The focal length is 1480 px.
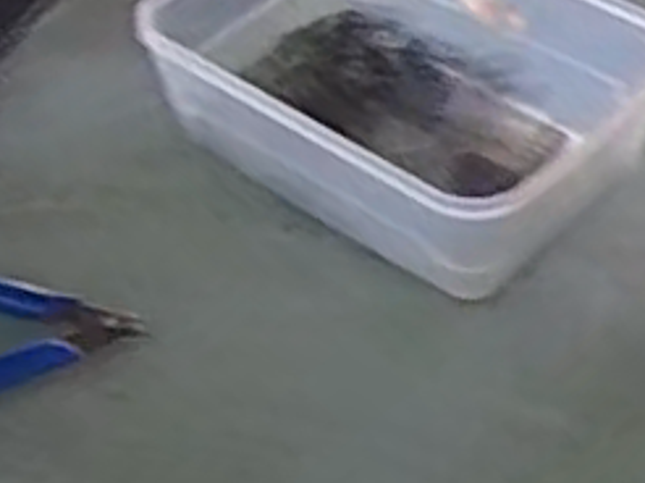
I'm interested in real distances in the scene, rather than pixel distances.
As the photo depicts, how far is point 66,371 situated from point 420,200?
7.03 inches

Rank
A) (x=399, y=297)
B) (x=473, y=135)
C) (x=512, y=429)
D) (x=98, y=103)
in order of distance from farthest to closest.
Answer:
(x=98, y=103) > (x=473, y=135) > (x=399, y=297) > (x=512, y=429)

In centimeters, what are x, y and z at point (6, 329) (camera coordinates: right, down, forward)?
(-14.7, 4.1, 69.1)

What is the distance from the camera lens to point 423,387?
61.3cm

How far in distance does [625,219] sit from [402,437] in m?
0.173

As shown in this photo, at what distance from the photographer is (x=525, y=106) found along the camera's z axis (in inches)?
29.30

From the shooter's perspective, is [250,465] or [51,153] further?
[51,153]

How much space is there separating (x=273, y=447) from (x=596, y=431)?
0.132 metres

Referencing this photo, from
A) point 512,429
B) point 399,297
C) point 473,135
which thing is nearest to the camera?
point 512,429

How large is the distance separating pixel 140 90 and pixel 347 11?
125mm

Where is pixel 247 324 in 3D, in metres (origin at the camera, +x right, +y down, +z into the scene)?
(-0.033, 0.037, 0.662)

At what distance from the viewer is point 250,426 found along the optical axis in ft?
2.044

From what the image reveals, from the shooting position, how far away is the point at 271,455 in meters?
0.613

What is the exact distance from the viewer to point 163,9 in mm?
773

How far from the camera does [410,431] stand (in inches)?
23.71

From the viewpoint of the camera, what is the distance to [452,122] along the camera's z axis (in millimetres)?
763

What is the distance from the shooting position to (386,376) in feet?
2.051

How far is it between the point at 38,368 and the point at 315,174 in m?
0.156

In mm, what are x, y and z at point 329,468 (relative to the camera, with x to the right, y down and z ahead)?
(3, 92, 601)

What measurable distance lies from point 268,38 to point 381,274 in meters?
0.192

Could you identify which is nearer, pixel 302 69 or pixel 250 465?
pixel 250 465

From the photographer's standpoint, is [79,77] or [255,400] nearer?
[255,400]

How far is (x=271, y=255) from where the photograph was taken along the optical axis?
700 millimetres
